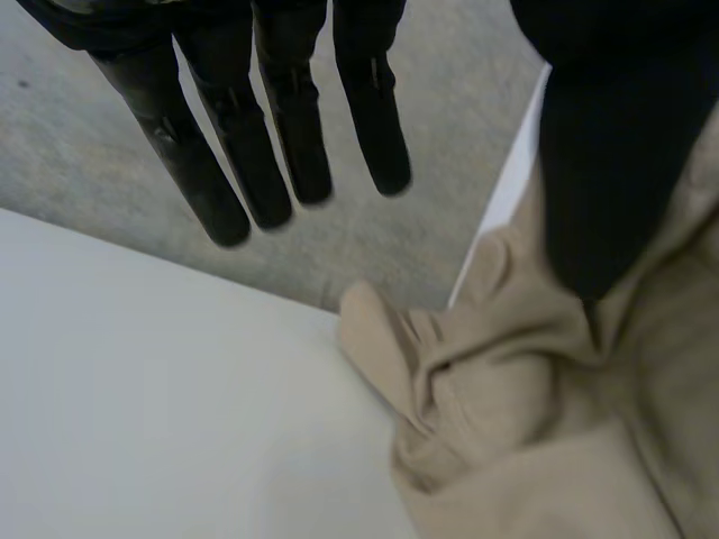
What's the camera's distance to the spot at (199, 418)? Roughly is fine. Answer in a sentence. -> The distance from the camera to the spot at (199, 418) is 9 inches.
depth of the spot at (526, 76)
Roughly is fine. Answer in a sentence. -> Seen from the camera, the spot at (526, 76) lies at a depth of 18 inches.
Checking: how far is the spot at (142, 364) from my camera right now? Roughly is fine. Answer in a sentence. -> Along the camera's viewing axis, the spot at (142, 364) is 10 inches out.
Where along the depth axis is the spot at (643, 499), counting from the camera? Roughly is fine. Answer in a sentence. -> The spot at (643, 499) has a depth from the camera of 6 inches.
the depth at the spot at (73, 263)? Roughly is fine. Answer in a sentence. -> The z-distance from the camera to the spot at (73, 263) is 14 inches.
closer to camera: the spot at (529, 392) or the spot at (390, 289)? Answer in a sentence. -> Of the two, the spot at (529, 392) and the spot at (390, 289), the one nearest the camera is the spot at (529, 392).
